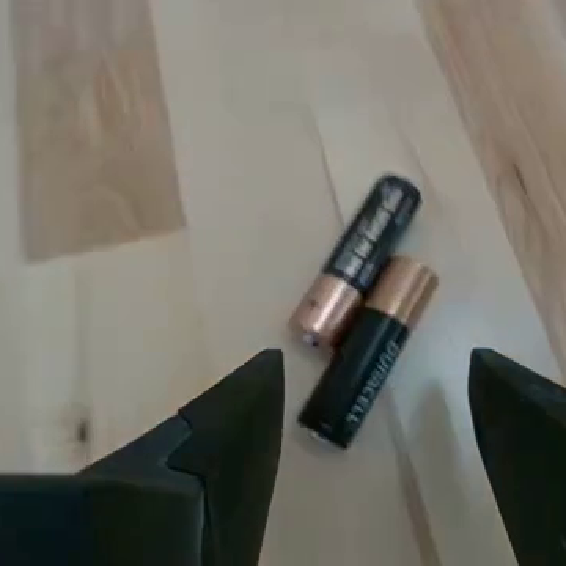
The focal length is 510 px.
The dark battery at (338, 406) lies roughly 1.3 centimeters from the fingertips.
